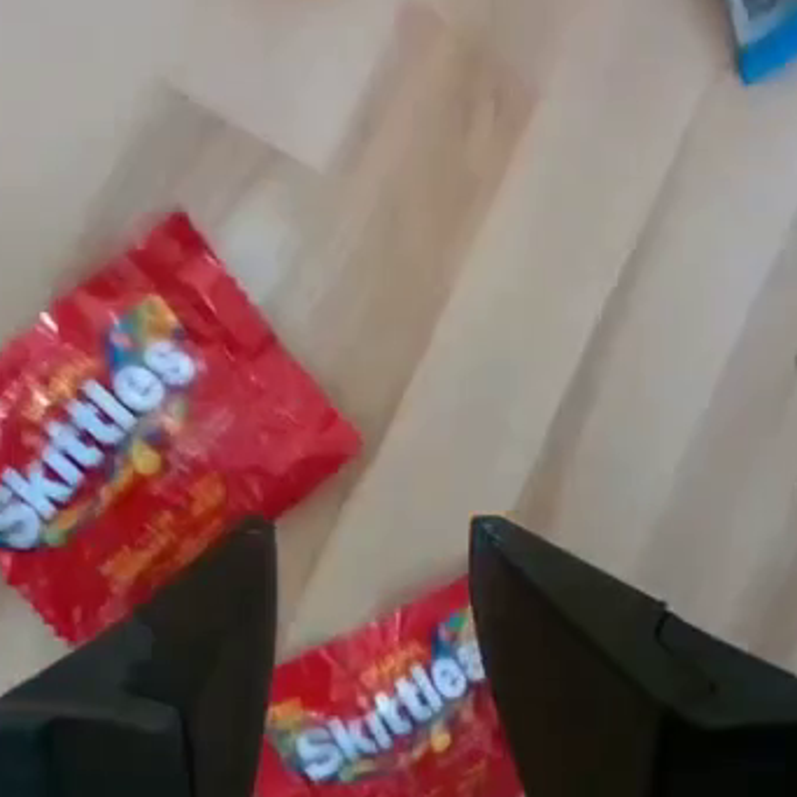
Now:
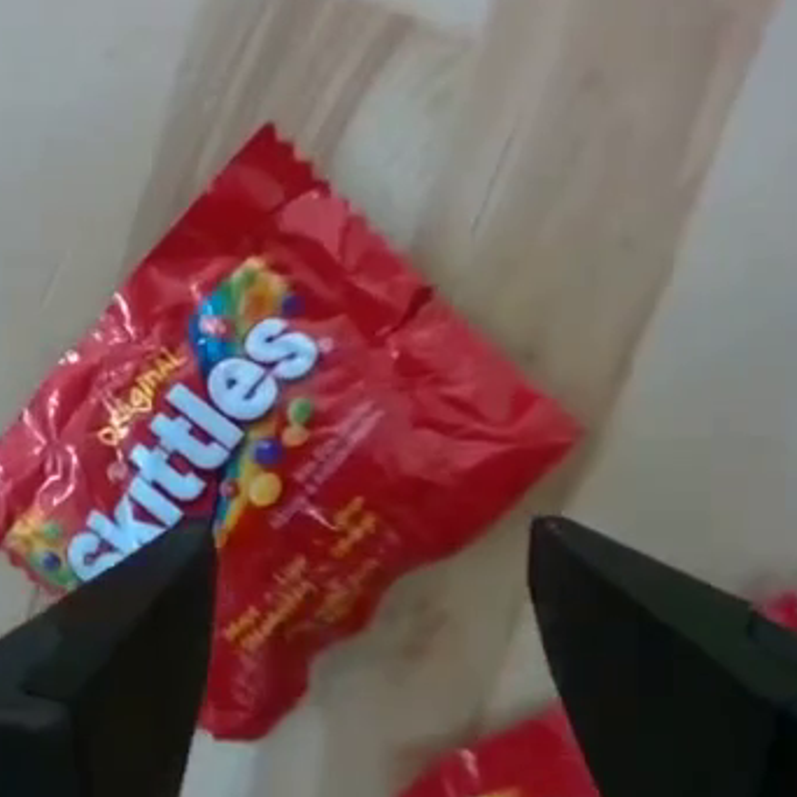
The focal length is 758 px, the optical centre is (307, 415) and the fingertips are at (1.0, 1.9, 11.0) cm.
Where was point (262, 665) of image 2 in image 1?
[126, 595]
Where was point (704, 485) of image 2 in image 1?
[440, 488]
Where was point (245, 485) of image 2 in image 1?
[134, 458]
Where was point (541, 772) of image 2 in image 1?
[316, 685]
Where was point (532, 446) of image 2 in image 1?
[331, 452]
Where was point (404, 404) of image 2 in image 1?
[251, 412]
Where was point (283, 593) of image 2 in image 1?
[152, 539]
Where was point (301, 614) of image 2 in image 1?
[163, 556]
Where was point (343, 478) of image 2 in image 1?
[204, 460]
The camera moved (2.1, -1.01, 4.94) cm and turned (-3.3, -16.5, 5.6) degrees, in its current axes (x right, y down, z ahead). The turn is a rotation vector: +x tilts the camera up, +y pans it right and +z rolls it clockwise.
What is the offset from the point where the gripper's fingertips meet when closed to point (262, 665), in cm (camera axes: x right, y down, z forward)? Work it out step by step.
In image 1: (126, 595)
Lens distortion: small
Corrected for the turn = (126, 595) rotated by (3.3, 16.5, -5.6) degrees = (364, 551)
Parallax in y = 551 − 665 = -114 px
Pixels from centre = 551 − 415 = 136 px
Depth = (focal length × move down − pixels from centre × move ahead) ÷ parallax = (758 × (-1.01) − 136 × 4.94) ÷ (-114) = (-765.58 − 671.84) ÷ (-114) = -1437.42 ÷ (-114) = 12.6 cm
Right of the camera = (x − centre x) × depth ÷ focal length = (262 − 307) × 12.6 ÷ 758 = -0.7 cm
Down from the camera = (y − centre y) × depth ÷ focal length = (665 − 415) × 12.6 ÷ 758 = 4.2 cm
From the fingertips = (right, down, depth) − fingertips = (-0.7, 4.2, 12.6) − (1.0, 1.9, 11.0) = (-1.7, 2.3, 1.6) cm
Would closing now pinch that exact spot? no
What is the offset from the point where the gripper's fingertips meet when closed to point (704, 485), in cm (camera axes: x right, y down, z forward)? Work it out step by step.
In image 1: (440, 488)
Lens distortion: small
Corrected for the turn = (440, 488) rotated by (3.3, 16.5, -5.6) degrees = (688, 423)
Parallax in y = 423 − 485 = -62 px
Pixels from centre = 423 − 415 = 8 px
Depth = (focal length × move down − pixels from centre × move ahead) ÷ parallax = (758 × (-1.01) − 8 × 4.94) ÷ (-62) = (-765.58 − 39.52) ÷ (-62) = -805.1 ÷ (-62) = 13.0 cm
Right of the camera = (x − centre x) × depth ÷ focal length = (704 − 307) × 13.0 ÷ 758 = 6.8 cm
Down from the camera = (y − centre y) × depth ÷ focal length = (485 − 415) × 13.0 ÷ 758 = 1.2 cm
From the fingertips = (right, down, depth) − fingertips = (6.8, 1.2, 13.0) − (1.0, 1.9, 11.0) = (5.8, -0.7, 2.0) cm
Would closing now pinch that exact spot? no
